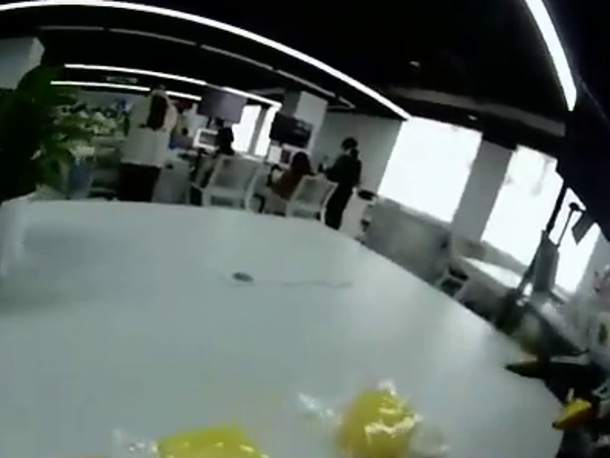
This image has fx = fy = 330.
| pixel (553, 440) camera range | 34.3 cm. |
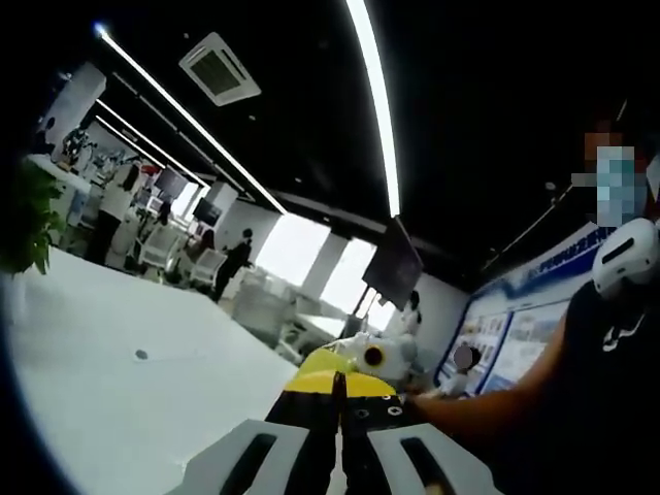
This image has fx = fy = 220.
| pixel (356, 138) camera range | 238.5 cm. |
